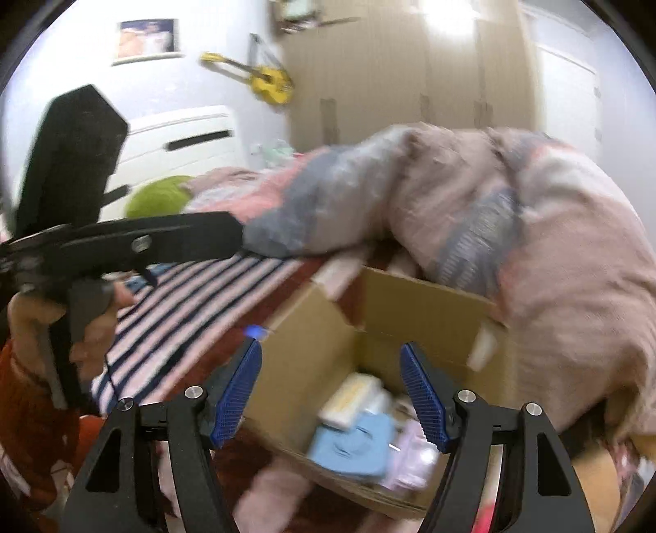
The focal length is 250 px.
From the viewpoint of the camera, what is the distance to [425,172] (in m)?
0.472

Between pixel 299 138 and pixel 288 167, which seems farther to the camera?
pixel 299 138

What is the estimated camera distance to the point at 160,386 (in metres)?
0.346

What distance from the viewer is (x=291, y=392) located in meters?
0.217

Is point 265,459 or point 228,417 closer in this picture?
point 228,417

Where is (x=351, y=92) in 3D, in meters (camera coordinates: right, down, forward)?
(0.202, -1.547, 1.656)

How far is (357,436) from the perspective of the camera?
23.1cm

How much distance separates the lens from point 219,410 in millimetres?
63

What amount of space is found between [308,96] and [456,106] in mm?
1253

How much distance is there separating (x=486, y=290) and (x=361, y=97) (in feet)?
6.464

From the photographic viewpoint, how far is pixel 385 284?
0.827 ft

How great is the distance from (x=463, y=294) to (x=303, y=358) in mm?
163

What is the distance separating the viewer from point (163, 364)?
388 millimetres

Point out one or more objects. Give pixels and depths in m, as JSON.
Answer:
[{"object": "open cardboard box", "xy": [410, 311], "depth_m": 0.244}, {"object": "pale pink packet", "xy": [410, 455], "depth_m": 0.211}, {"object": "cream packet", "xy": [352, 397], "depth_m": 0.268}, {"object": "red-and-pink striped bedspread", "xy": [197, 303], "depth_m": 0.544}, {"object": "green cushion", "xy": [156, 197], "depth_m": 0.716}]

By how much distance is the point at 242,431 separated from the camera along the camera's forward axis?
0.927 ft

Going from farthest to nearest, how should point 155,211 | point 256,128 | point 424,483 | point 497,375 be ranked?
point 256,128 → point 155,211 → point 424,483 → point 497,375

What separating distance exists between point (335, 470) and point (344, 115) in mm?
2254

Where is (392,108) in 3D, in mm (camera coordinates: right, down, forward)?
(515, -1347, 1606)
